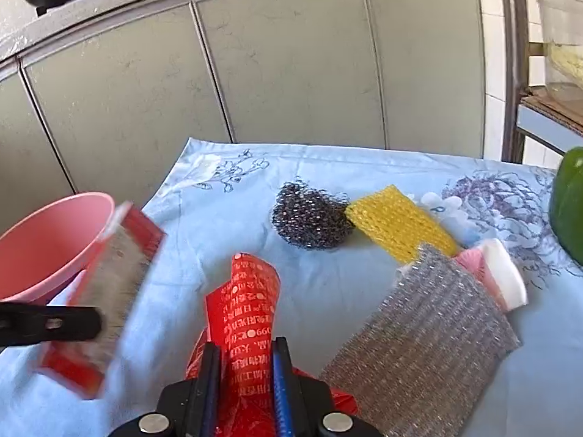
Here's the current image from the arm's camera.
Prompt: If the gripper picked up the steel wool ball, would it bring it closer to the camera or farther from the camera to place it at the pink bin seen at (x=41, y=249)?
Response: farther

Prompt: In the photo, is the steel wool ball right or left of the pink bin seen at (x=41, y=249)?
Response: right

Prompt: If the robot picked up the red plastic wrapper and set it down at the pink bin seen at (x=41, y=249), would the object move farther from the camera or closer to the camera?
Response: farther

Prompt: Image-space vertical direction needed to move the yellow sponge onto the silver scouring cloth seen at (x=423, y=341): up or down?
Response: down

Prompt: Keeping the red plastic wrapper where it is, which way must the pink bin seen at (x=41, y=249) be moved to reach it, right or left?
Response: right

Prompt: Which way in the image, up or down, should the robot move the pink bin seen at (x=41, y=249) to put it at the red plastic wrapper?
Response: down

